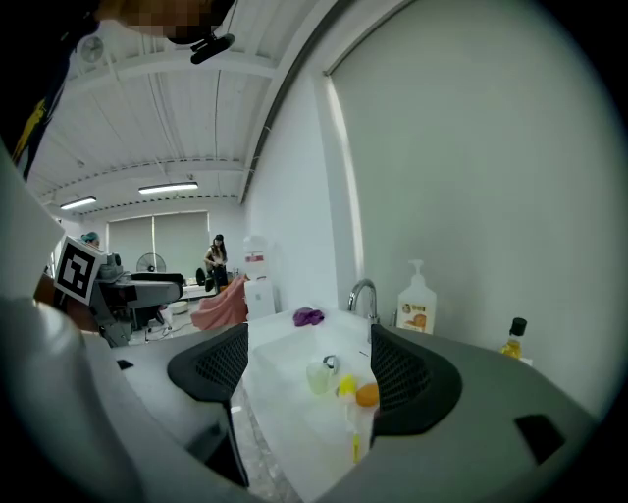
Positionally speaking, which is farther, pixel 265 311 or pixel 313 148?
pixel 265 311

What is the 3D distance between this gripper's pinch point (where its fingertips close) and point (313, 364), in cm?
53.0

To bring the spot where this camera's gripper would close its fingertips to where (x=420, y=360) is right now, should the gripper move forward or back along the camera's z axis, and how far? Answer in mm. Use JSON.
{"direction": "back", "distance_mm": 64}

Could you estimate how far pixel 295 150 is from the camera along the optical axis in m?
0.99

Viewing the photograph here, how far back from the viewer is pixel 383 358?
0.220ft

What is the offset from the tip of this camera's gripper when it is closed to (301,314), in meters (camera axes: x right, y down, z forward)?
(-0.049, 0.270, 0.623)

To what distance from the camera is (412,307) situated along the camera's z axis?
12.78 inches

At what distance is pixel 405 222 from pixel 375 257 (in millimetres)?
219

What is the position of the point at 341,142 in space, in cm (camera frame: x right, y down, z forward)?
(17.5, -65.1, 75.9)

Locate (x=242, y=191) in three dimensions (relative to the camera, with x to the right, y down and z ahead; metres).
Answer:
(-1.598, -1.402, 3.084)

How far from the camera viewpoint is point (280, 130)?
1264 millimetres

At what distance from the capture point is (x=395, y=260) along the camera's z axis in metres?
0.59

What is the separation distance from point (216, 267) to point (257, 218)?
1.26 metres

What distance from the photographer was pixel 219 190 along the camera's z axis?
3.15 meters

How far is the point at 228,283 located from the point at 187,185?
1.98m

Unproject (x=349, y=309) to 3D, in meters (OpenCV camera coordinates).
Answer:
(0.100, 0.156, 0.378)

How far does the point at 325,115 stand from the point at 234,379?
3.740 ft

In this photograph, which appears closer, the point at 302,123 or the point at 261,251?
the point at 302,123

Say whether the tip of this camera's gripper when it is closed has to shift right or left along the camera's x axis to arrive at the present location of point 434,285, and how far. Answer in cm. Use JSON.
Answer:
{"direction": "right", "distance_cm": 45.9}

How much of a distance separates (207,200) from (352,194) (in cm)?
411.1

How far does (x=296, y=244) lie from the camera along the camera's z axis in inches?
42.97

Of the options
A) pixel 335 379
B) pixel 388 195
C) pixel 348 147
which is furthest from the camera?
pixel 348 147

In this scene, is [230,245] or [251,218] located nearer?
[251,218]

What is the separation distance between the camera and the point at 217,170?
2113mm

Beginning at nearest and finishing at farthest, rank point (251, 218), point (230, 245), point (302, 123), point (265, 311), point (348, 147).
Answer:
point (348, 147) → point (302, 123) → point (265, 311) → point (251, 218) → point (230, 245)

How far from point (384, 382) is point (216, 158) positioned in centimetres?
307.4

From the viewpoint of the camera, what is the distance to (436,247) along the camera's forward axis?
0.45m
